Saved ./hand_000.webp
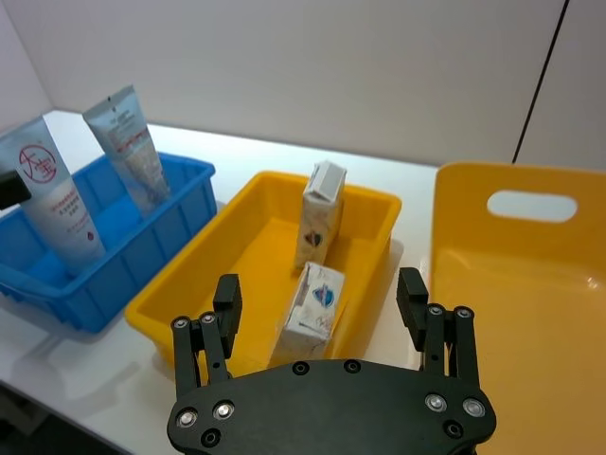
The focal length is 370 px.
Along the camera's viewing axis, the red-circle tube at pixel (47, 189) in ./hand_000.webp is 35.5 cm out.
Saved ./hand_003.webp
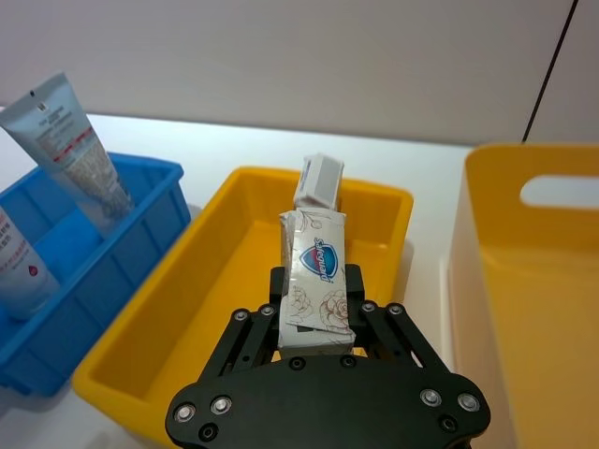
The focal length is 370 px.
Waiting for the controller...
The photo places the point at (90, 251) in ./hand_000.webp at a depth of 41.6 cm.
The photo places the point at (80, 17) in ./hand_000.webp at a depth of 62.9 cm.
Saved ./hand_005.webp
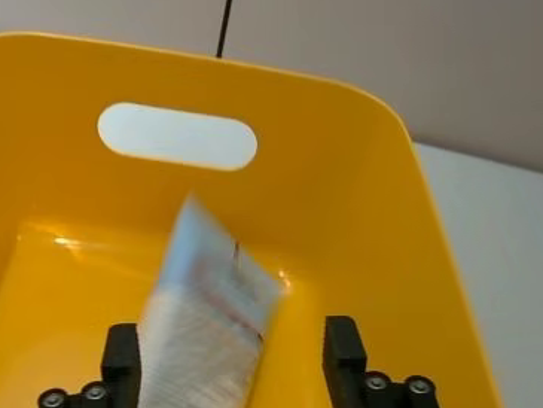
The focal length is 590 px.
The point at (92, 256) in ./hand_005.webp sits 30.9 cm from the camera.
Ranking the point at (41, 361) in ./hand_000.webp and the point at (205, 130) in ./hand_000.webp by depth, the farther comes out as the point at (205, 130) in ./hand_000.webp.
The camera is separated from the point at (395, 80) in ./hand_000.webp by 47.6 cm.
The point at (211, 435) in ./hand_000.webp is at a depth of 10.3 cm.
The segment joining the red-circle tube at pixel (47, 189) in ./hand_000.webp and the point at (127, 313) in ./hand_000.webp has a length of 15.7 cm.
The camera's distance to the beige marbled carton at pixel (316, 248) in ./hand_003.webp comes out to 15.2 cm.
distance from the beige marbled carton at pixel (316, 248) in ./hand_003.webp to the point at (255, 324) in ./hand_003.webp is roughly 3.9 cm
